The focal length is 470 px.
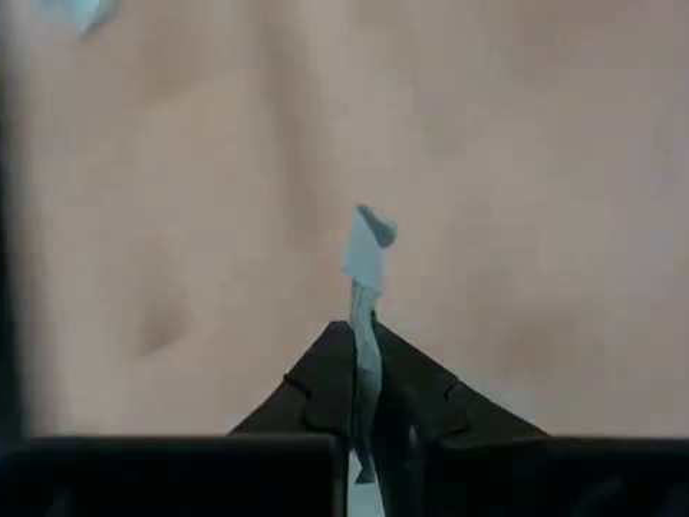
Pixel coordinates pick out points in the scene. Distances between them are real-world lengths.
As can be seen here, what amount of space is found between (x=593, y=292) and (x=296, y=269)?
12.3cm

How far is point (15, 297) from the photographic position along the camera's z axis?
0.253 metres

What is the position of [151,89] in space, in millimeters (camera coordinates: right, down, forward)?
(-105, -92, 245)

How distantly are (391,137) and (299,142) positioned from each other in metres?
0.044

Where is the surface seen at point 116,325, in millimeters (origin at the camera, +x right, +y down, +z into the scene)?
(-120, 35, 236)

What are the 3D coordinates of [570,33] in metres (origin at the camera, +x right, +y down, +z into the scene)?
(0.093, -0.093, 0.200)

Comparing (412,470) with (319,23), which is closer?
(412,470)

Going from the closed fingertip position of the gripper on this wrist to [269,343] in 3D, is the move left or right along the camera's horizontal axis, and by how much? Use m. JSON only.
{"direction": "left", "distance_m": 0.037}

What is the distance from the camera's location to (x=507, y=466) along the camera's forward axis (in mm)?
43

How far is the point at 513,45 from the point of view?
8.05 inches

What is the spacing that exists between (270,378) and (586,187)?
0.156 metres

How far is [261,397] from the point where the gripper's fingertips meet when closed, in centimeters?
12.1

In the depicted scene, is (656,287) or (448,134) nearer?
(656,287)

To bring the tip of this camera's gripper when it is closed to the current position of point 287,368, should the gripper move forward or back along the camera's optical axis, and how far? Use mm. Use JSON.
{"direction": "forward", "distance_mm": 104}

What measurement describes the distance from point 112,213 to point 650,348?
254 mm

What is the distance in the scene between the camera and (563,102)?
198 mm

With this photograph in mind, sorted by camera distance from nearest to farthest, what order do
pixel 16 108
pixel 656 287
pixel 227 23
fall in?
pixel 656 287 → pixel 227 23 → pixel 16 108

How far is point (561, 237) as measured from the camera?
193 millimetres

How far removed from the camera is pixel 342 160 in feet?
0.711

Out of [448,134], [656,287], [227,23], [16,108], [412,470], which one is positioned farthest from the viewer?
[16,108]

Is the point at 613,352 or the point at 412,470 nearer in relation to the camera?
the point at 412,470

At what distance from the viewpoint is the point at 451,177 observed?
205 mm

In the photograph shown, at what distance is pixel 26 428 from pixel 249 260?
16.1 cm

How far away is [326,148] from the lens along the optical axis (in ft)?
0.719

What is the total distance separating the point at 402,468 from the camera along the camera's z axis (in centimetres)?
7.3

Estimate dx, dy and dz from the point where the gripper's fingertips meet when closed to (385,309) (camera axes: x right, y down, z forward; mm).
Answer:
(16, 3, 96)

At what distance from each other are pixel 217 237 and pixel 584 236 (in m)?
0.162
